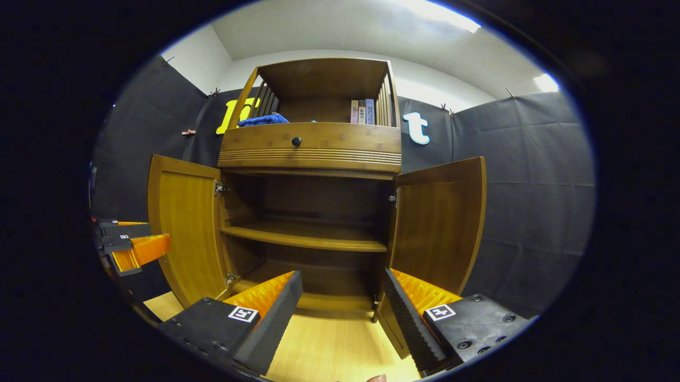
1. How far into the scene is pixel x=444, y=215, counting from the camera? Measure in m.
Approximately 0.242 m
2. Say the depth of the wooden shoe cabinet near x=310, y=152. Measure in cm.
Approximately 45.4 cm
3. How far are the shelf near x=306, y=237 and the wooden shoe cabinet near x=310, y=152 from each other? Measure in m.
Approximately 0.299 m
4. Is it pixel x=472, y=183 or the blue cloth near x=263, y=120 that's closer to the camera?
Pixel x=472, y=183
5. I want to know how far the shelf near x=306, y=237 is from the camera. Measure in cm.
Approximately 52.3 cm
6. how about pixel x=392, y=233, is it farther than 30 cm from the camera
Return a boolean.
True
